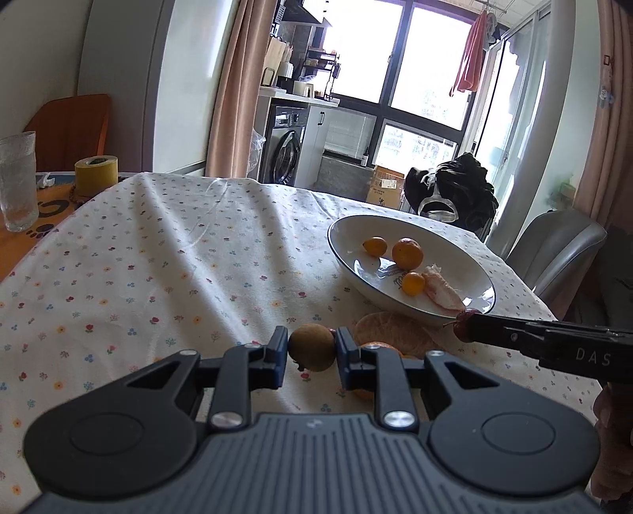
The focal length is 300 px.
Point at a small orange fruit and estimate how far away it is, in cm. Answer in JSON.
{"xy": [407, 254], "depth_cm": 34.3}
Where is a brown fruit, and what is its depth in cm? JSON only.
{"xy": [311, 343], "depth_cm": 12.8}
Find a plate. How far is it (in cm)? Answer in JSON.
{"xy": [387, 275], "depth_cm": 33.8}
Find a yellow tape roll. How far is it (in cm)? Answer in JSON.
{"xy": [95, 174], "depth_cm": 35.8}
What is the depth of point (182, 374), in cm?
7.6
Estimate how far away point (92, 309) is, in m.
0.19
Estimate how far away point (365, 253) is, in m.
0.36
